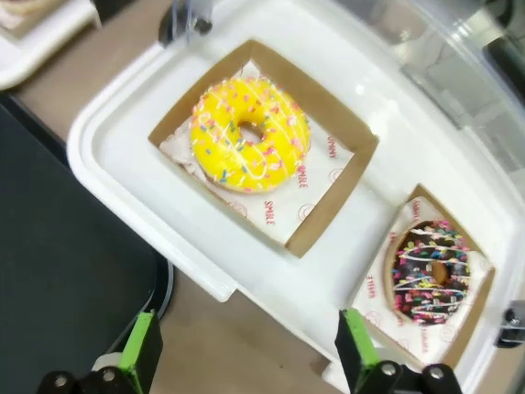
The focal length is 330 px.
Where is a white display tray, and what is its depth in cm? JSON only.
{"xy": [153, 195], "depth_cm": 25.0}
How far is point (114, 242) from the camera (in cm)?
24.6
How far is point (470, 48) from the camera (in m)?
0.21
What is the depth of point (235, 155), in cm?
23.1
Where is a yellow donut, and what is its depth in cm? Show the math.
Location: (242, 165)
Opposite edges: (191, 135), (309, 135)
Size in pixels = 309 - 191 = 118 px
Physical size: about 9.0 cm
Depth = focal length * physical size / size in pixels = 330 * 9.0 / 118 = 25.2 cm
